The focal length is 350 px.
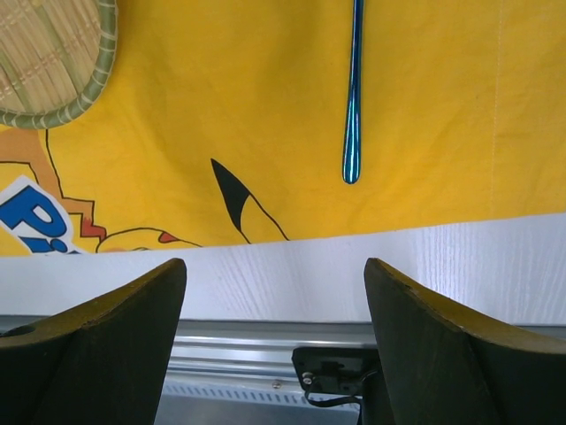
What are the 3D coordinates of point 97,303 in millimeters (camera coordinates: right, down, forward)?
(-50, 24, 93)

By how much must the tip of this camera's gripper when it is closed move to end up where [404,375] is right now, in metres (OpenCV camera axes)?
(0.040, 0.028, -0.046)

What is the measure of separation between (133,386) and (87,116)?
205 millimetres

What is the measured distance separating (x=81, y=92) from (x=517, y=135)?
0.829ft

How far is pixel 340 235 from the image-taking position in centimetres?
25.8

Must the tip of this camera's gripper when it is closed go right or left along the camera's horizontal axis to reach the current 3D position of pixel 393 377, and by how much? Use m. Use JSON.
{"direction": "right", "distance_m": 0.040}

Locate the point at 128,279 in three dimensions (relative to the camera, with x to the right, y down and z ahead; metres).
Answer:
(-0.153, 0.063, 0.341)

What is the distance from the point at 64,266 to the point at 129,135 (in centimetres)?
19.4

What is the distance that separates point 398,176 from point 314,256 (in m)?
0.094

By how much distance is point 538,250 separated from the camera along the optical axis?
9.22 inches

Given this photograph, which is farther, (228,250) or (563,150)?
(228,250)

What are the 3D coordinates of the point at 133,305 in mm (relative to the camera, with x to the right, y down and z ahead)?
(-41, 25, 95)

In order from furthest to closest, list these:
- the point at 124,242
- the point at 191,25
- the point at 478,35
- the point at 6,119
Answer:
the point at 124,242, the point at 6,119, the point at 191,25, the point at 478,35

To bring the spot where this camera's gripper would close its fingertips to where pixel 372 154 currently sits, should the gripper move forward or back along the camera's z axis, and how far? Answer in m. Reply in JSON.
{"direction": "forward", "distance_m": 0.065}

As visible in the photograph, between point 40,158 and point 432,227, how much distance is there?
298mm

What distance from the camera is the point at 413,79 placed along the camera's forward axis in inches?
7.25

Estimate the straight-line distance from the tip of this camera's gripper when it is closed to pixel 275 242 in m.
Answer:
0.124

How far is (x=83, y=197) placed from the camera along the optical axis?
28.4 centimetres

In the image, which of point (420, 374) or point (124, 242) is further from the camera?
point (124, 242)

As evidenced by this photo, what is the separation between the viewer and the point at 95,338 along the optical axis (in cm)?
7.5

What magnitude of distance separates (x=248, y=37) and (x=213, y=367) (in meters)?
0.358

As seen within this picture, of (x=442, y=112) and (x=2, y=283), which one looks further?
(x=2, y=283)

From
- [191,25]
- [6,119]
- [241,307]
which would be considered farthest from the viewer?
[241,307]

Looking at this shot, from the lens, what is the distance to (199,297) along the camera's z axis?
0.337 meters

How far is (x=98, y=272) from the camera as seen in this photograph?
0.344 meters

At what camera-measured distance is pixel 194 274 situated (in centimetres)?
31.9

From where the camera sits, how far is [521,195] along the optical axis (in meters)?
0.211
